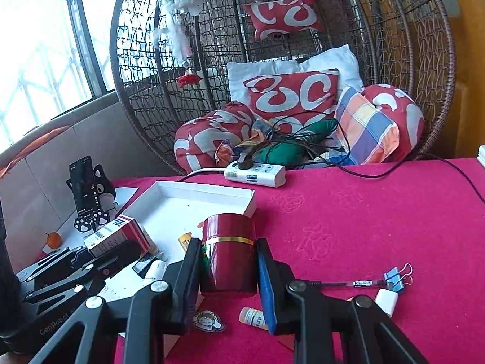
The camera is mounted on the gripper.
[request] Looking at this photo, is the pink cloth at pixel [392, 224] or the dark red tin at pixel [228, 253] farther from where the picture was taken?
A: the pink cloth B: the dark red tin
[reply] A: the pink cloth
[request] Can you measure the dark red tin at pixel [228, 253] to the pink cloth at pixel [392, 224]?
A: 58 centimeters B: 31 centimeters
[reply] B: 31 centimeters
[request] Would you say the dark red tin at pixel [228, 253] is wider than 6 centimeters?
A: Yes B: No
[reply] B: No
